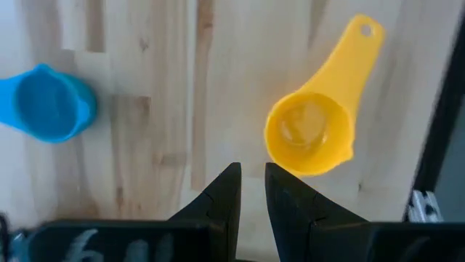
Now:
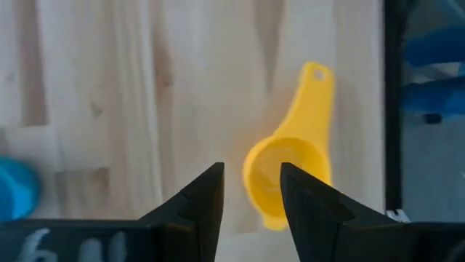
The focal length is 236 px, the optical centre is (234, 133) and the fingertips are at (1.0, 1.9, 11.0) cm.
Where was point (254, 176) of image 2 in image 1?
[274, 131]
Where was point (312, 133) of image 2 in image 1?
[343, 92]
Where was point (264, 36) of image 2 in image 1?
out of view
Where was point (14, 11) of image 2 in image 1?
out of view
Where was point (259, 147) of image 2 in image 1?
[284, 99]
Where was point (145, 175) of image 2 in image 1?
[180, 110]
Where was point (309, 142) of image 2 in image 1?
[338, 101]
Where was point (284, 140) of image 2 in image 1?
[311, 96]
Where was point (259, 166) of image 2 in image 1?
[281, 120]
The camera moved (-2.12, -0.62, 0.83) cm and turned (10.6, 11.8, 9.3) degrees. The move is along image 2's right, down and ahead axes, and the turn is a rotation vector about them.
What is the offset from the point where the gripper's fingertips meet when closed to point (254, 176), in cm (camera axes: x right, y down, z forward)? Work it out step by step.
Same point in image 1: (274, 131)
Lens distortion: small
With the camera's turn undone = (274, 131) rotated by (-10.6, -11.8, -9.3) degrees = (228, 172)
Disparity in x = 228 - 254 = -26 px
Pixels from centre = 228 - 234 = -6 px
Depth = (focal length × move right - pixels from centre × move ahead) / disparity = (236 × (-2.12) - (-6) × 0.83) / (-26) = (-500.32 - (-4.98)) / (-26) = -495.34 / (-26) = 19.1 cm
Right of the camera = (x - centre x) × depth / focal length = (254 - 234) × 19.1 / 236 = 1.6 cm
Down from the camera = (y - centre y) × depth / focal length = (176 - 133) × 19.1 / 236 = 3.5 cm
From the fingertips = (right, down, depth) - fingertips = (1.6, 3.5, 19.1) - (1.0, 1.9, 11.0) = (0.6, 1.6, 8.1) cm
Between the fingers? no
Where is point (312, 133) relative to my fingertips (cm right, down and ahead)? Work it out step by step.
Same point in image 1: (343, 92)
Lens distortion: small
With the camera's turn undone = (343, 92) rotated by (-10.6, -11.8, -9.3) degrees = (283, 125)
Disparity in x = 283 - 312 = -29 px
Pixels from centre = 283 - 234 = 49 px
Depth = (focal length × move right - pixels from centre × move ahead) / disparity = (236 × (-2.12) - 49 × 0.83) / (-29) = (-500.32 - 40.67) / (-29) = -540.99 / (-29) = 18.7 cm
Right of the camera = (x - centre x) × depth / focal length = (312 - 234) × 18.7 / 236 = 6.2 cm
Down from the camera = (y - centre y) × depth / focal length = (133 - 133) × 18.7 / 236 = 0.0 cm
From the fingertips = (right, down, depth) - fingertips = (6.2, 0.0, 18.7) - (1.0, 1.9, 11.0) = (5.2, -1.9, 7.7) cm
Between the fingers? no
